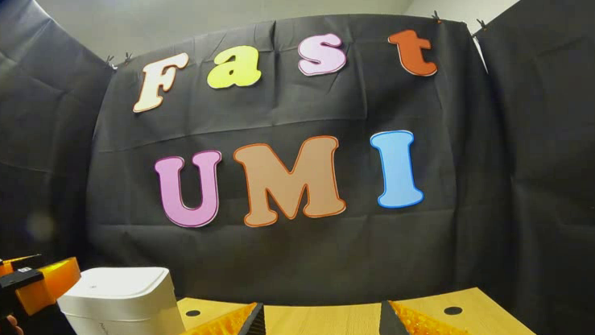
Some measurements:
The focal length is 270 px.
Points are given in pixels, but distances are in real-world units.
Calculate the distance from the point at <539, 196> to the point at <238, 31>.
=> about 150.4 centimeters
The point at <100, 237> and the point at <539, 196>: which is further from the camera?
=> the point at <100, 237>
is the camera less than 75 centimeters away from the point at <419, 113>
=> no
For this image, determine the depth of the point at <238, 31>.
=> about 110.0 centimeters
Where along the depth axis is the point at <185, 286>, counting from the camera?
=> about 85.6 centimeters
what depth is the point at <323, 147> at
=> about 93.9 centimeters
Looking at this photo, what's the depth of the point at <125, 125>?
=> about 98.4 centimeters
